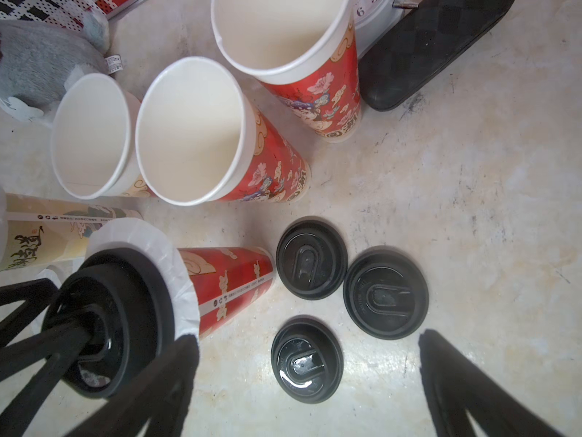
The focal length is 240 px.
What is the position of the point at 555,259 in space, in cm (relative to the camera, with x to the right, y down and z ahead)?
(24.8, 3.6, 21.3)

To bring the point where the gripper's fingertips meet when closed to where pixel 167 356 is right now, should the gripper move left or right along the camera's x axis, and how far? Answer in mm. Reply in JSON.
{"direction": "left", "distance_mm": 48}

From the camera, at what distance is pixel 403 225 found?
0.26 m

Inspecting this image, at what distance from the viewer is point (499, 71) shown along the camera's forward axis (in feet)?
0.76

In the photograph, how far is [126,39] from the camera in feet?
1.44

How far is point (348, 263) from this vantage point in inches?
11.17

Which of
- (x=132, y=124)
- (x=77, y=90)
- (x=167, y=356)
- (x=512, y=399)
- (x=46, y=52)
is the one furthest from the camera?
(x=46, y=52)

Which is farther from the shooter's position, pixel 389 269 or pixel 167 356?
pixel 389 269

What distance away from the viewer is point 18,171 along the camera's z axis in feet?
1.79

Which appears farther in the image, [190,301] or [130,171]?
[130,171]

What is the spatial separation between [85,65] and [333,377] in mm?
557

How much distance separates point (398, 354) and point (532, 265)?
155 millimetres

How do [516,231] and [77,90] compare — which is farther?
[516,231]

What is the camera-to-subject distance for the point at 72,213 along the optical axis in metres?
0.32

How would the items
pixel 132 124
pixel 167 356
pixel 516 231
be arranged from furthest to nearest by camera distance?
pixel 516 231 → pixel 132 124 → pixel 167 356

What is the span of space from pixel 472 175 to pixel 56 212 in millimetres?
466

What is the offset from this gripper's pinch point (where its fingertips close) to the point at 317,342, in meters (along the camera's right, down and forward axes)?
(0.024, 0.082, 0.183)

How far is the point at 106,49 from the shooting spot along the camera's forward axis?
1.456 ft

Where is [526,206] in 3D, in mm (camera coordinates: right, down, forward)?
(229, -11, 222)

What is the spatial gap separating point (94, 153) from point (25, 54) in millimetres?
278

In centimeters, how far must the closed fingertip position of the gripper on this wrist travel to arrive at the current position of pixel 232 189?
10.3

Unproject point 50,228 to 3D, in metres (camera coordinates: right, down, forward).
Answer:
(-0.270, 0.010, 0.293)

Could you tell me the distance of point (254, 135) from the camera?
0.510 ft

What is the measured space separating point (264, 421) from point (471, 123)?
0.41 meters

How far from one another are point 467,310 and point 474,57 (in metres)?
0.24

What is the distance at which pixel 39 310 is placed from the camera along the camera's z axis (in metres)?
0.18

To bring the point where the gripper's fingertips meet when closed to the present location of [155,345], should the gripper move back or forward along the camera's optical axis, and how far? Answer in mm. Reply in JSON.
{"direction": "forward", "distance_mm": 54}
